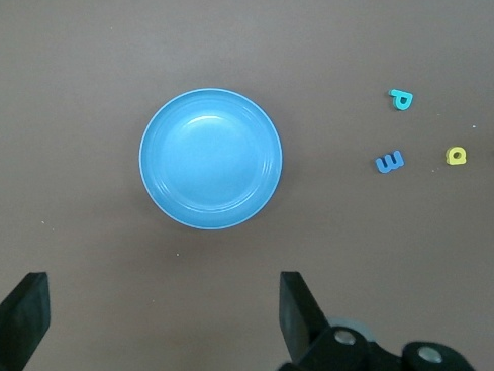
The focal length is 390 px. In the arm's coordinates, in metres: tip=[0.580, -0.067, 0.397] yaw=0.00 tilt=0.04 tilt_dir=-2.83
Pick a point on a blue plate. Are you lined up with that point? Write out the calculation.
Blue plate: pixel (210, 160)
Going straight down, the gripper lands at: (194, 148)
Offset right in the image ≈ 0.023 m
Offset up in the image ≈ -0.017 m
Image right, in the arm's axes = (cos(yaw), sin(yaw)) = (cos(0.00), sin(0.00)) = (1.000, 0.000)
Image up, in the arm's axes = (-sin(yaw), cos(yaw)) = (0.000, 1.000)
Move = offset right × image right + offset up × image up = 0.023 × (1.000, 0.000) + (-0.017) × (0.000, 1.000) = (0.023, -0.017) m
Target = tip + move = (0.580, -0.067) + (0.023, -0.017) = (0.603, -0.084) m
Length of the move = √(0.023² + (-0.017)²) = 0.029 m
Lined up (within 0.02 m)? 0.029 ≥ 0.02, so no
